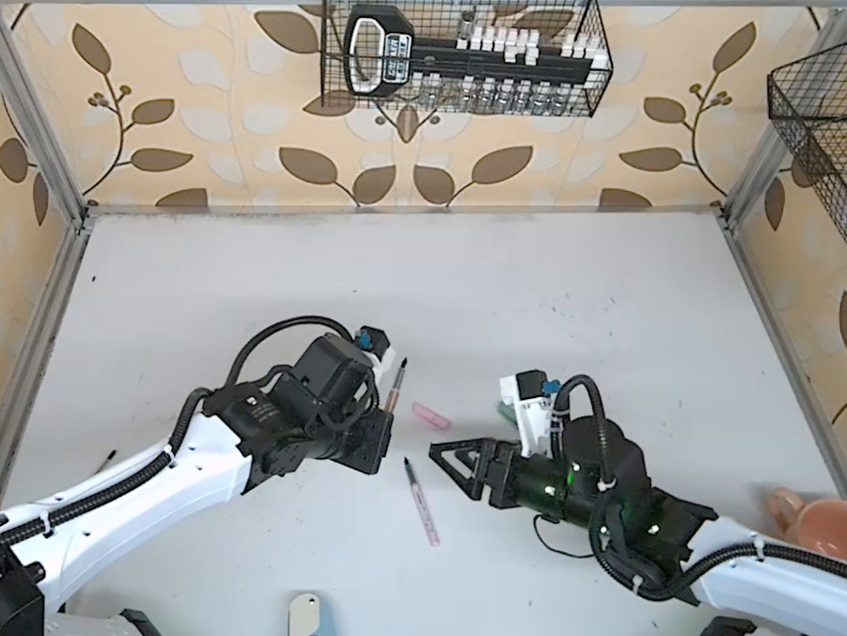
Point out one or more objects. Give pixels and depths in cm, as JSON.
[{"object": "black socket set rail", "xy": [383, 52], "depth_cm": 84.7}, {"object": "pink pen", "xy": [426, 516], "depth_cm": 88.3}, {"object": "rear black wire basket", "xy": [403, 34], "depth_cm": 82.8}]
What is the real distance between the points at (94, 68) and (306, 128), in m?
0.333
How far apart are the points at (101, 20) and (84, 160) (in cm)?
27.6
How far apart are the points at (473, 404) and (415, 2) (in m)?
0.560
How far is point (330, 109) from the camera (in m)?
1.111
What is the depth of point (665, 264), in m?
1.160
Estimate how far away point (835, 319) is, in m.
1.011
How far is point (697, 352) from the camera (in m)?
1.042
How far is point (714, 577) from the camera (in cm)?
56.4
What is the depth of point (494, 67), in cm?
83.6
